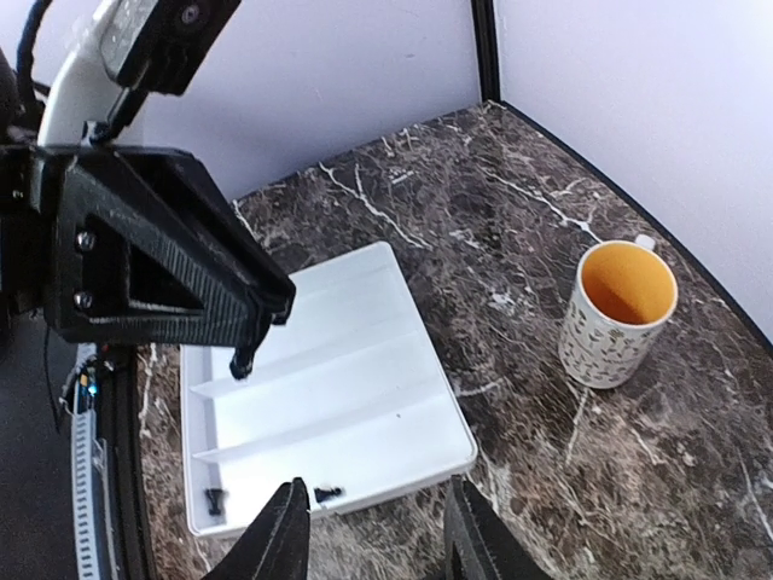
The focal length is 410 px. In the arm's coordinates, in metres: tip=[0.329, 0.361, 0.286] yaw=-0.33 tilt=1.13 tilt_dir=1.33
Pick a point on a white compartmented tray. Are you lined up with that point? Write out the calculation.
White compartmented tray: pixel (344, 405)
Spot straight below the gripper: (440, 550)
Offset right in the image ~ -0.085 m
Offset up in the image ~ 0.147 m
Image right, in the arm's axes = (cos(yaw), sin(yaw)) = (cos(-0.33), sin(-0.33)) = (0.946, -0.324)
Image up, in the arm's axes = (-sin(yaw), cos(yaw)) = (0.324, 0.946)
Move = offset right * image right + offset up * image up = -0.085 * (0.946, -0.324) + 0.147 * (0.324, 0.946) = (-0.033, 0.167) m
New position = tip + move = (0.329, 0.361) + (-0.033, 0.167) = (0.296, 0.528) m
Length of the move = sqrt((-0.033)**2 + 0.167**2) = 0.170 m
Lined up (within 0.02 m)? 0.170 >= 0.02, so no
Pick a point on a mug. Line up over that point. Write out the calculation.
Mug: pixel (626, 293)
Spot straight below the gripper: (440, 550)
Offset right in the image ~ 0.199 m
Offset up in the image ~ 0.192 m
Image right, in the arm's axes = (cos(yaw), sin(yaw)) = (cos(-0.33), sin(-0.33)) = (0.946, -0.324)
Image up, in the arm's axes = (-sin(yaw), cos(yaw)) = (0.324, 0.946)
Move = offset right * image right + offset up * image up = 0.199 * (0.946, -0.324) + 0.192 * (0.324, 0.946) = (0.250, 0.117) m
New position = tip + move = (0.329, 0.361) + (0.250, 0.117) = (0.579, 0.478) m
Length of the move = sqrt(0.250**2 + 0.117**2) = 0.276 m
Lined up to begin with (within 0.02 m)? 0.276 >= 0.02, so no
